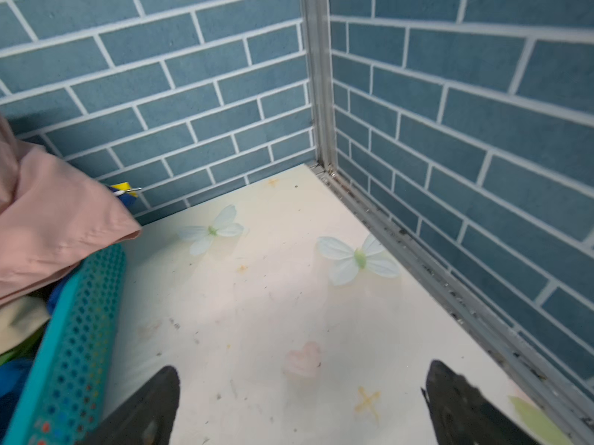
Question: The spot at column 282, row 126 further away than the spot at column 564, row 232?
(a) Yes
(b) No
Answer: a

Question: What distance is the spot at column 522, row 208 from the camera at?
(a) 0.228 m
(b) 0.465 m
Answer: a

Question: If you stretched a string from the spot at column 564, row 232 straight to the spot at column 473, row 395, how long would it be?
(a) 0.215 m
(b) 0.118 m
(c) 0.065 m
(d) 0.390 m
Answer: a

Question: How far back from the lens is the spot at column 104, row 296?
(a) 0.294 m
(b) 0.182 m
Answer: a

Question: How far does the spot at column 282, row 126 sit from the spot at column 34, row 230?
(a) 0.189 m
(b) 0.772 m
(c) 0.094 m
(d) 0.382 m
Answer: d

